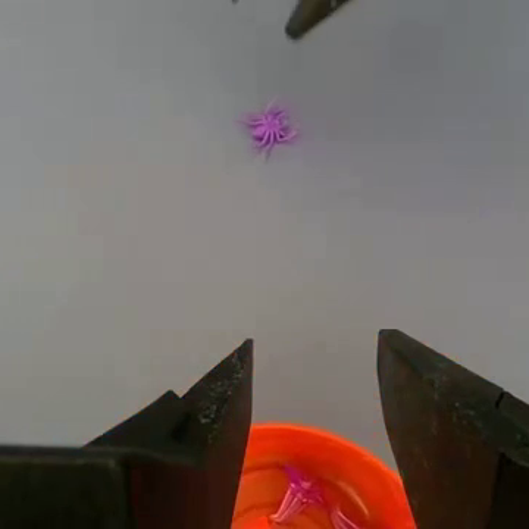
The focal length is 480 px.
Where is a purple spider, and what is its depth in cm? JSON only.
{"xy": [271, 127], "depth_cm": 25.7}
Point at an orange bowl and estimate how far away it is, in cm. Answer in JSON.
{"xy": [362, 487], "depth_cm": 18.4}
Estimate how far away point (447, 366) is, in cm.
8.5
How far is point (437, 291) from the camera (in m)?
0.228
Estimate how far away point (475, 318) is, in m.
0.224
